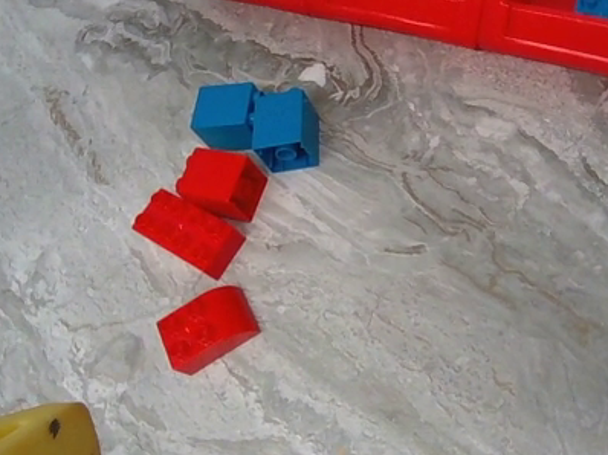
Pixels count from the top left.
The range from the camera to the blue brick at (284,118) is 0.36 m.
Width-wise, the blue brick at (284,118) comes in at 0.04 m.
